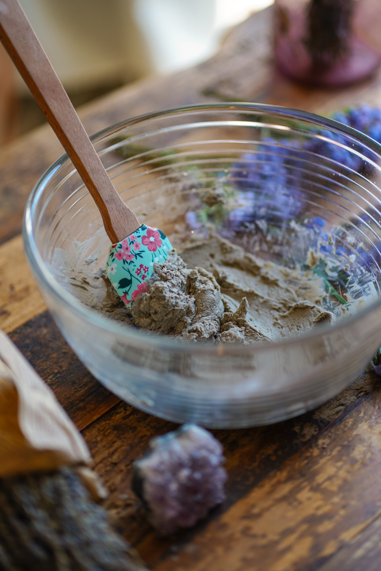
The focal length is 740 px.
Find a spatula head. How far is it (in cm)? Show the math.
Position in the image: (136, 261)
Opposite edges: (117, 293), (156, 228)
Size in the image = sqrt((156 - 117)^2 + (293 - 228)^2) = 76 px
Physical size ≈ 4.9 cm
Distance from the camera = focal length * physical size / size in the image = 740 * 4.9 / 76 = 47.7 cm
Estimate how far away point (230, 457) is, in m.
0.436
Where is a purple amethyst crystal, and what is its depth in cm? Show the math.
Position in the image: (180, 478)
Opposite edges: (159, 530), (201, 427)
Size in the image = sqrt((201 - 159)^2 + (530 - 427)^2) = 111 px
Physical size ≈ 6.0 cm
Distance from the camera = focal length * physical size / size in the image = 740 * 6.0 / 111 = 40.0 cm
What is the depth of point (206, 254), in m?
0.542
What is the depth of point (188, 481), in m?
0.393
